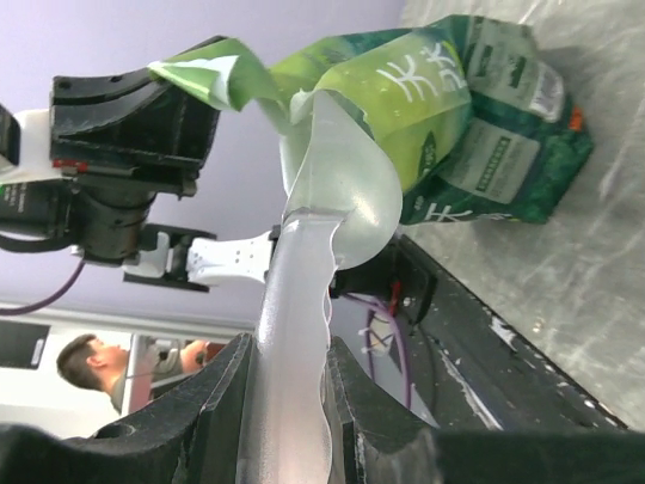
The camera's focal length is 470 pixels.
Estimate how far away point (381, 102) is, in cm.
24.3
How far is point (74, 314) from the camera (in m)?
0.784
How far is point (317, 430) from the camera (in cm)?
11.7
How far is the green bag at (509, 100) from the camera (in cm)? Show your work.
Actual size ≈ 12.7 cm
Opposite edges: (491, 217), (521, 25)
Size in pixels = √((521 - 491)² + (217 - 25)²) = 194 px
Distance = focal length × actual size / size in pixels = 470 × 12.7 / 194 = 30.8 cm
